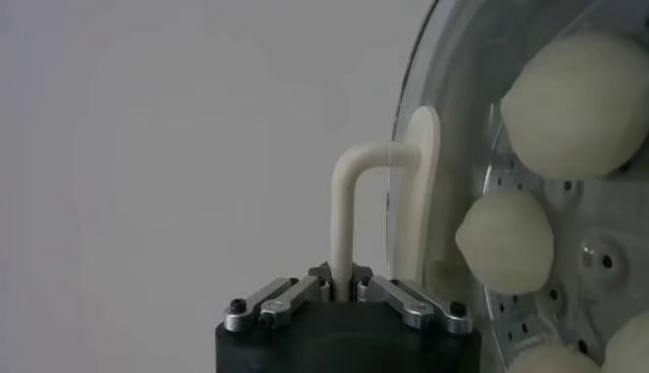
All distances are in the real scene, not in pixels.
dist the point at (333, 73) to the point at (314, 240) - 10.0 inches
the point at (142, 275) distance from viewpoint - 21.1 inches
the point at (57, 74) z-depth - 18.9 inches
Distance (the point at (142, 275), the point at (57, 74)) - 12.7 inches
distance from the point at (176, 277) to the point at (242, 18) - 16.1 inches
